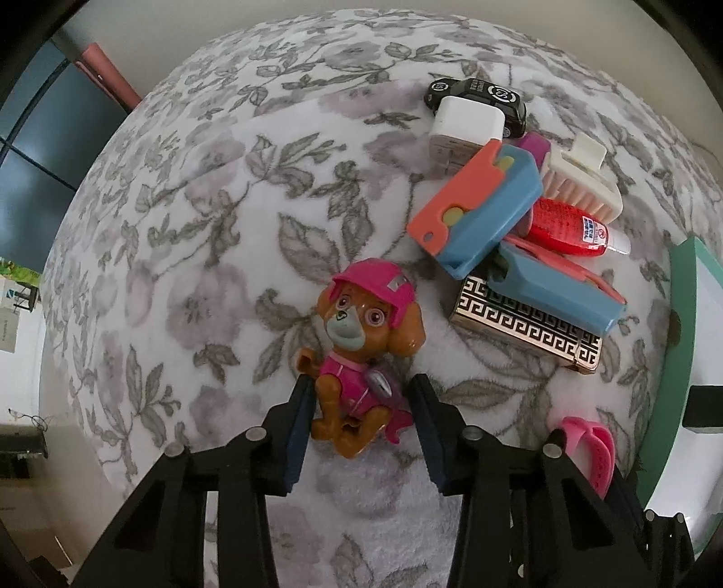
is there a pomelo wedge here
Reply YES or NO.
NO

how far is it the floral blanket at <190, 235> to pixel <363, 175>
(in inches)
5.1 in

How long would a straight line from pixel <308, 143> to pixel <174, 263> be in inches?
5.1 in

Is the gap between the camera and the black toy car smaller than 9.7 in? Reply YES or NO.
YES

